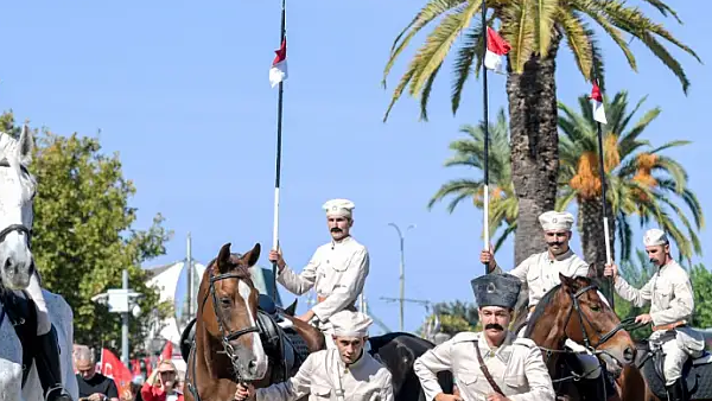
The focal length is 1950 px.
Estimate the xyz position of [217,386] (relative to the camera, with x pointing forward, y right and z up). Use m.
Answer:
(14.08, -1.00, -1.34)

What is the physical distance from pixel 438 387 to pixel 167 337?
349 inches

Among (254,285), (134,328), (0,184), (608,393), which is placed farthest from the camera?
(134,328)

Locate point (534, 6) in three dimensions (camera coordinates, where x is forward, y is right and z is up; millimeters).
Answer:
(31510, 2880, 3126)

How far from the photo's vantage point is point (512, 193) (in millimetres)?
50916

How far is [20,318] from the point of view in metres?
11.6

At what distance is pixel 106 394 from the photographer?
22331 millimetres

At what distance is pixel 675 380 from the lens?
64.8 ft

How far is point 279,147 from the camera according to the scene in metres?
19.5

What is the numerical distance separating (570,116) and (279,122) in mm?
33458

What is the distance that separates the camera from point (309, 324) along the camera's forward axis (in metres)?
15.7

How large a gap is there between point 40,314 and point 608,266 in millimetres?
7331

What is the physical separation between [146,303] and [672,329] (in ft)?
156

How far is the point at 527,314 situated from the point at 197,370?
11.4ft

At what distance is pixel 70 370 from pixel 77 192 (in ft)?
162

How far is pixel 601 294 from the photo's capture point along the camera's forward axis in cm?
1585

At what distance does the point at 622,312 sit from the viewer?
7247cm

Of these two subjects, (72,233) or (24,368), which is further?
(72,233)

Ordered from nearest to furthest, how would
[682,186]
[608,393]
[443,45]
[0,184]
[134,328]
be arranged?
[0,184] < [608,393] < [443,45] < [682,186] < [134,328]

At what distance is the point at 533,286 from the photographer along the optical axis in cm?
1763

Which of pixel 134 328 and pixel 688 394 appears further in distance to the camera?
pixel 134 328

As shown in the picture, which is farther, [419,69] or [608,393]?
[419,69]

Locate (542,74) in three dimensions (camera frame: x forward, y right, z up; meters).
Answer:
(32.38, 3.10, 2.10)
